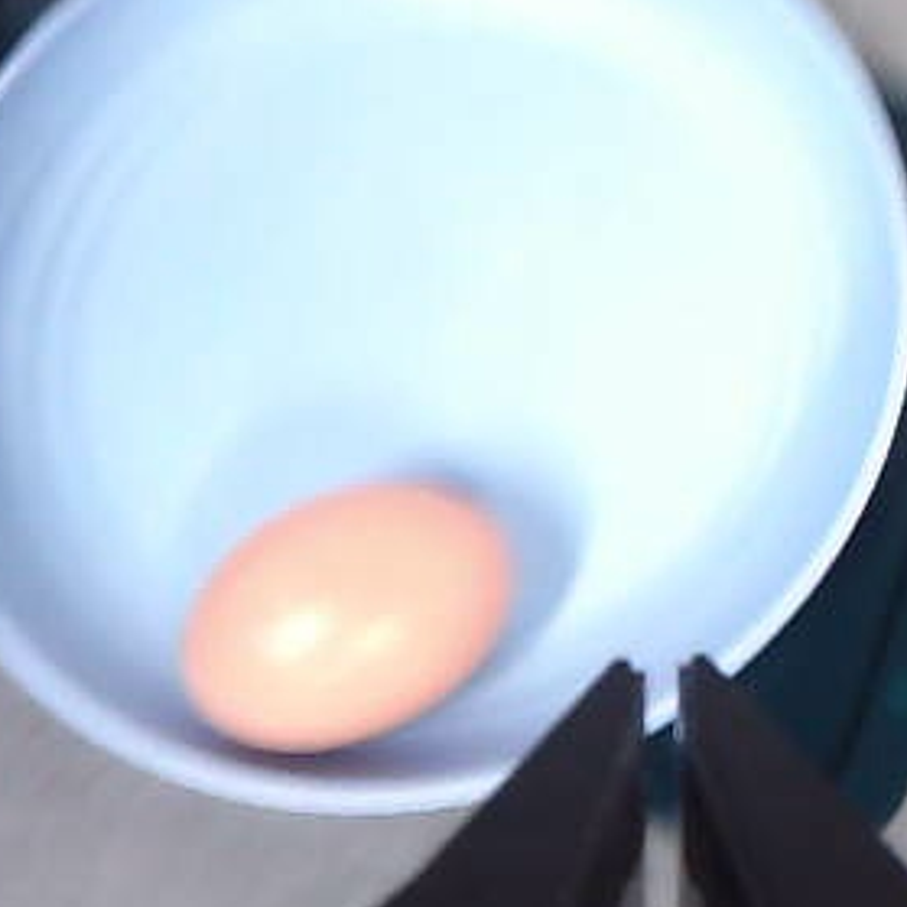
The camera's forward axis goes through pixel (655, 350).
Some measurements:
What is the 3D position of the egg relative to the camera, given as x, y, z in centimetres with axes x right, y down, z forward? (-5.3, 4.6, 24.7)
